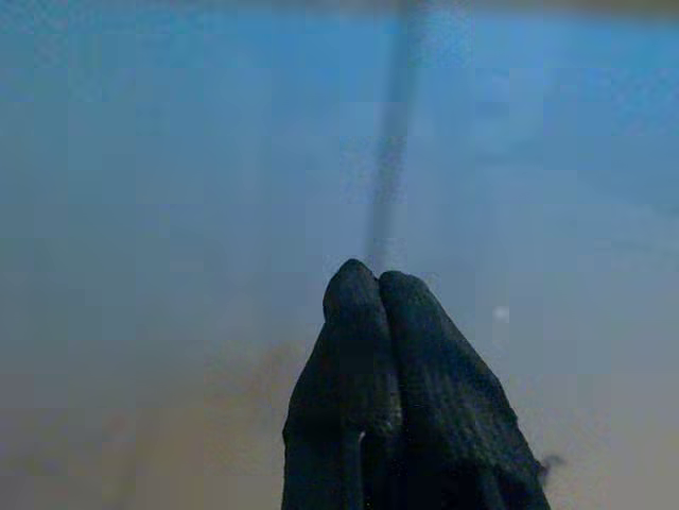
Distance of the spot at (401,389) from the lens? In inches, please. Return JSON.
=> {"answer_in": 2.5}
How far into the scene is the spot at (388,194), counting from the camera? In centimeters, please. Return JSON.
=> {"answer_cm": 18.5}
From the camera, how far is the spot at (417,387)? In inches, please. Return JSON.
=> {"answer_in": 2.5}
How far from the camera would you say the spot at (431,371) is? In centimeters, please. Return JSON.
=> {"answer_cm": 6.5}
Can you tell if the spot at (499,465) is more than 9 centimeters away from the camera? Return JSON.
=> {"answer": false}
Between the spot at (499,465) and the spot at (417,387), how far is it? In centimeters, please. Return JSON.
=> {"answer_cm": 1.4}
